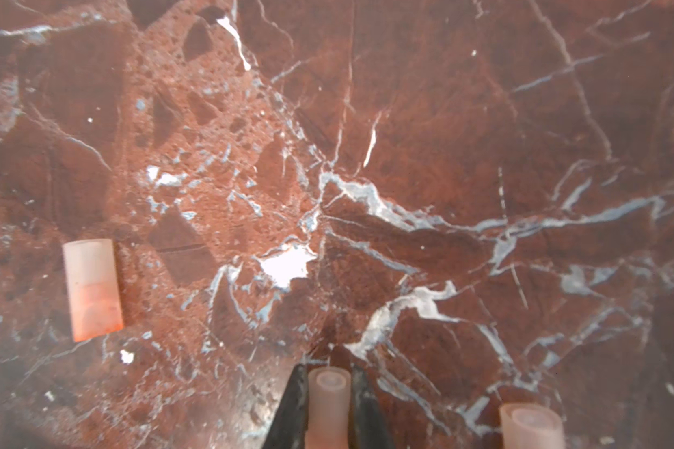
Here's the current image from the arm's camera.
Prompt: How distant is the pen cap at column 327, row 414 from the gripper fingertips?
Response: Approximately 1.2cm.

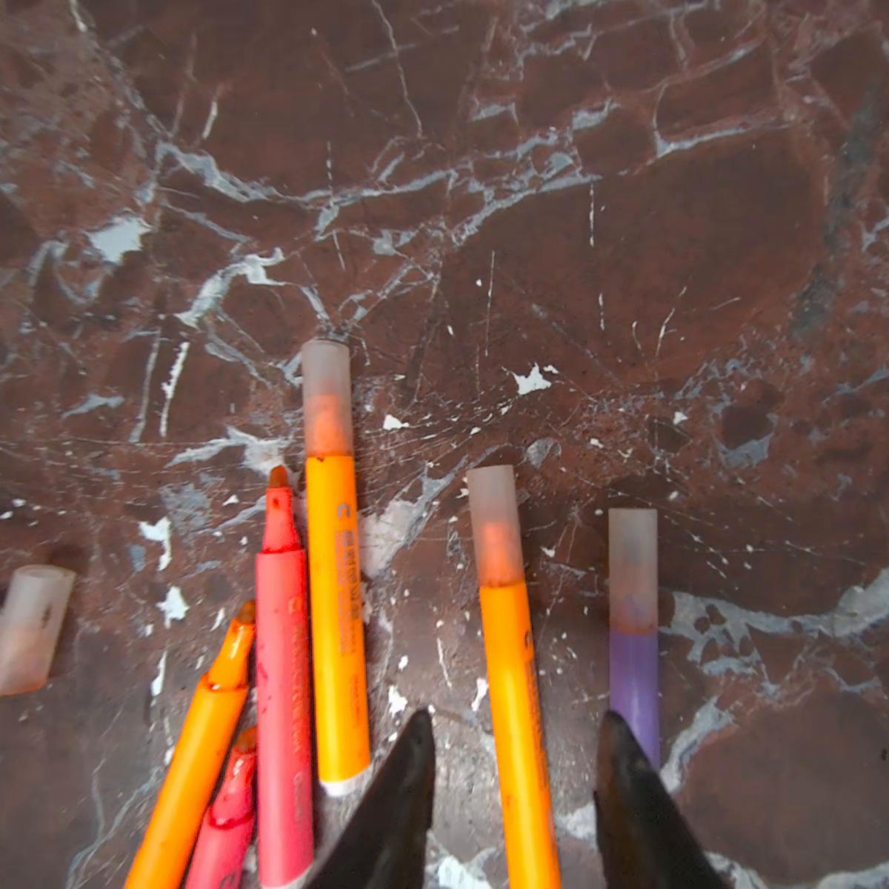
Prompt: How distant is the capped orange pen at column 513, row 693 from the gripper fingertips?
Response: Approximately 6.2cm.

